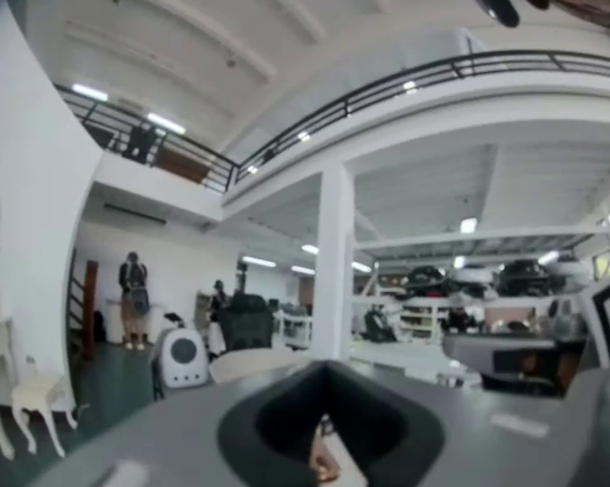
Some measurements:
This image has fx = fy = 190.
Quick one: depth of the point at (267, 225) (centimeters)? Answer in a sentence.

The camera sees the point at (267, 225) at a depth of 392.9 centimeters.

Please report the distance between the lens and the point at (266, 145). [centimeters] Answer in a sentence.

The point at (266, 145) appears at a camera distance of 318.1 centimeters.

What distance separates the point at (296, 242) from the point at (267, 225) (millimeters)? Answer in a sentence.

The point at (267, 225) lies at a distance from the point at (296, 242) of about 921 millimeters.

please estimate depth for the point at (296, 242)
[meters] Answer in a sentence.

In camera coordinates, the point at (296, 242) has a depth of 4.556 meters.

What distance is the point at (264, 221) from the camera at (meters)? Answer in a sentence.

The range from the camera to the point at (264, 221) is 3.775 meters.

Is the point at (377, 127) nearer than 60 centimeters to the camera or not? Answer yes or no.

No.

